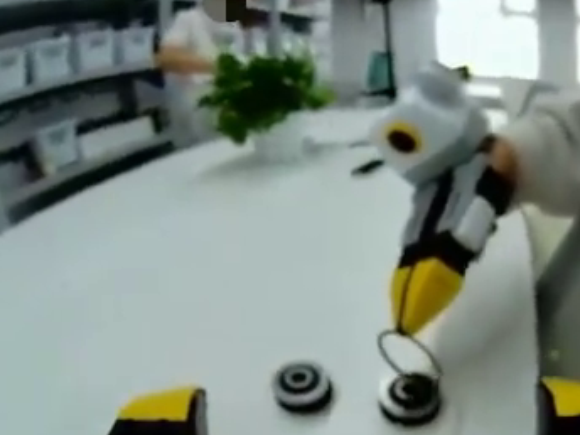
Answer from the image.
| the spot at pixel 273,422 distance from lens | 0.228 m |
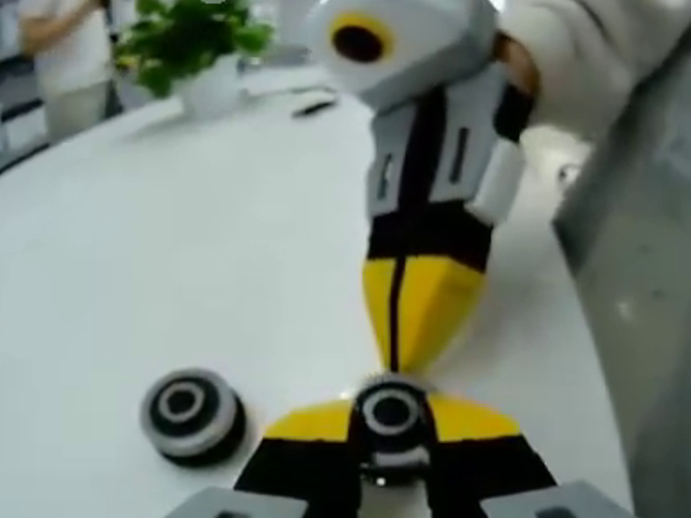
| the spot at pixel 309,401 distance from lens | 0.155 m |
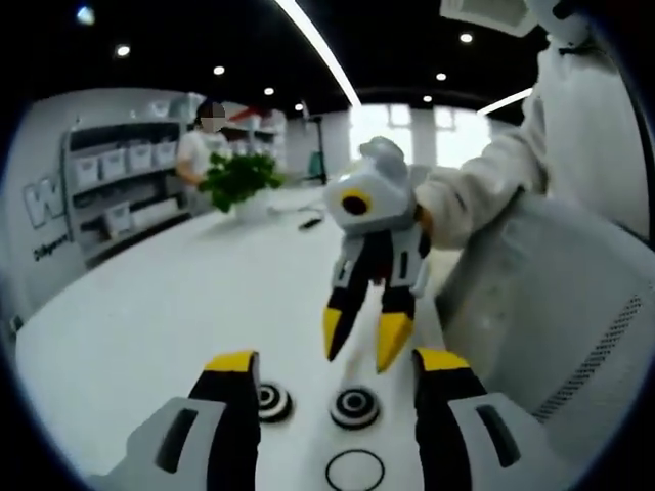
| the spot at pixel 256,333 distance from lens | 0.258 m |
